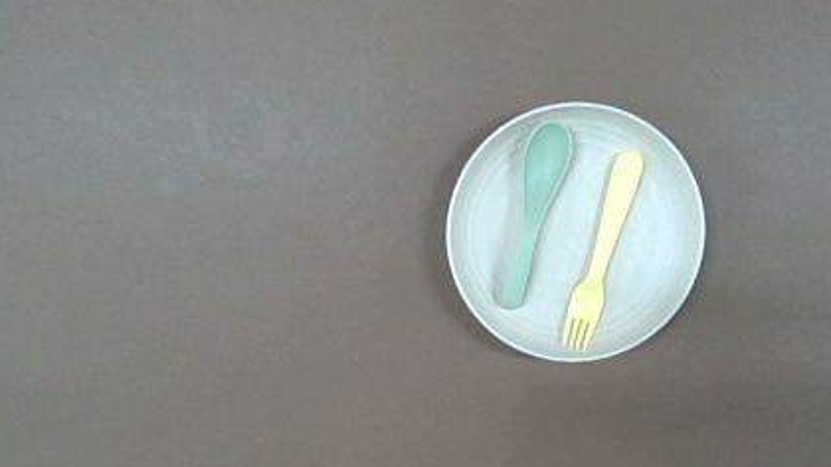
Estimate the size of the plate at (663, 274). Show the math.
Physical span ≈ 20.2 cm
Opposite edges: (575, 101), (575, 361)
Span in the image = 361 - 101 = 260 px
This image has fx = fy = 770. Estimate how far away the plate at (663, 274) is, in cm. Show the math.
Distance from the camera = focal length · physical span / span in the image = 770 · 20.2 / 260 = 59.8 cm
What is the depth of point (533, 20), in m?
0.592
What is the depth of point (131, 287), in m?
0.619
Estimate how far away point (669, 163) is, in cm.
59.1
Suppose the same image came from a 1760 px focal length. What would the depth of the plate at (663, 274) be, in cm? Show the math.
Distance from the camera = focal length · physical span / span in the image = 1760 · 20.2 / 260 = 136.7 cm
